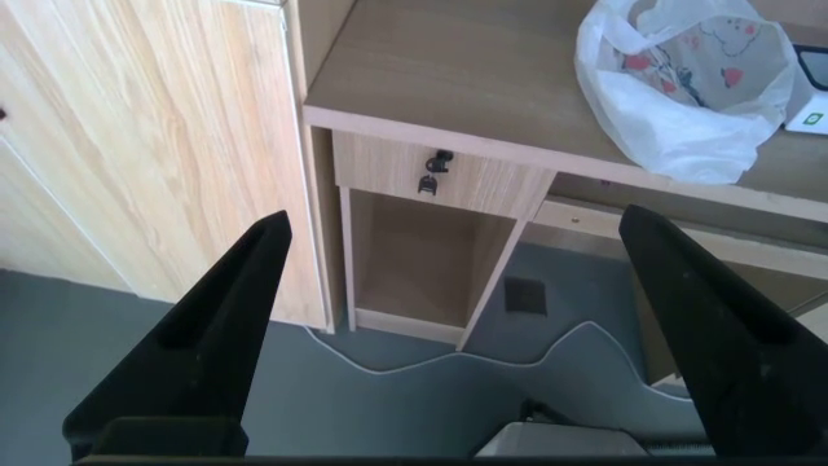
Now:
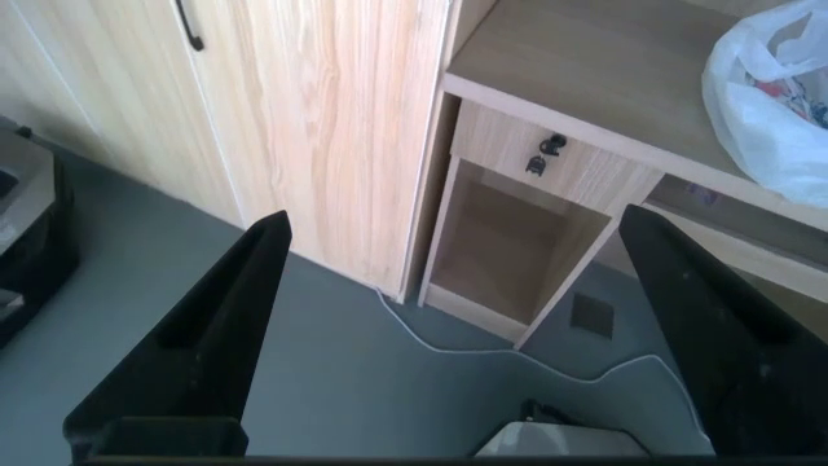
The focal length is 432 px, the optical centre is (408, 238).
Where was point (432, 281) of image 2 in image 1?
[358, 306]
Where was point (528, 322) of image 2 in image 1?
[464, 325]
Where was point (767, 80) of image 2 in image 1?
[634, 53]
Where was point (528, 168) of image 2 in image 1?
[420, 189]
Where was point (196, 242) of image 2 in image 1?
[82, 322]
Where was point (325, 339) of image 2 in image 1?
[256, 394]
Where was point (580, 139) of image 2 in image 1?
[465, 152]
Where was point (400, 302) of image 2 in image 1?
[331, 332]
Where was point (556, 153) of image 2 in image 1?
[445, 169]
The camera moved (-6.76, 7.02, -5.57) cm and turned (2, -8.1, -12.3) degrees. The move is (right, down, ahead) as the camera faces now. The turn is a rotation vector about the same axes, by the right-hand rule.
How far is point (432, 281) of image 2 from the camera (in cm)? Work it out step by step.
Same point in image 1: (358, 306)
Lens distortion: small
Corrected for the turn = (358, 306) rotated by (-2, 8.1, 12.3) degrees = (404, 315)
Parallax in y = 315 − 281 = 34 px
Pixels from centre = 315 − 238 = 77 px
Depth = (focal length × move down − pixels from centre × move ahead) ÷ parallax = (432 × 7.02 − 77 × (-5.57)) ÷ 34 = (3032.64 − (-428.89)) ÷ 34 = 3461.53 ÷ 34 = 101.8 cm
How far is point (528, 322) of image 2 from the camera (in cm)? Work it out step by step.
Same point in image 1: (464, 325)
Lens distortion: small
Corrected for the turn = (464, 325) rotated by (-2, 8.1, 12.3) degrees = (505, 360)
Parallax in y = 360 − 322 = 38 px
Pixels from centre = 360 − 238 = 122 px
Depth = (focal length × move down − pixels from centre × move ahead) ÷ parallax = (432 × 7.02 − 122 × (-5.57)) ÷ 38 = (3032.64 − (-679.54)) ÷ 38 = 3712.18 ÷ 38 = 97.7 cm
